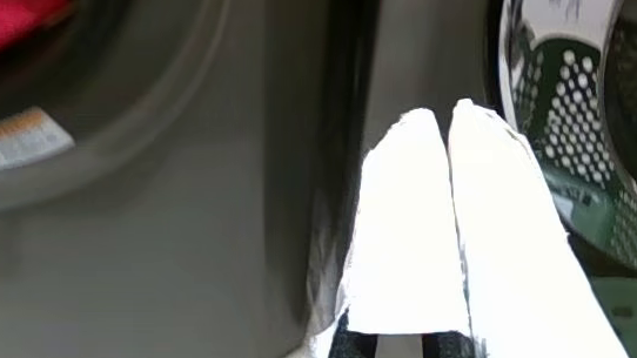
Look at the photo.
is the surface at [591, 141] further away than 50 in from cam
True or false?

false

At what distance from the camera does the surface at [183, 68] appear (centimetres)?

It's about 54.4 cm away.

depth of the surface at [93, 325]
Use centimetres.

I'd say 77.5 cm.

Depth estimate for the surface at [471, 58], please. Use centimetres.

It's roughly 48.0 cm from the lens.

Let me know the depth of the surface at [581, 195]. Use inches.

Its depth is about 21.3 in.

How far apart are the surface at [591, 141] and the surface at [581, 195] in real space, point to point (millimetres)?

My estimate is 56 mm.

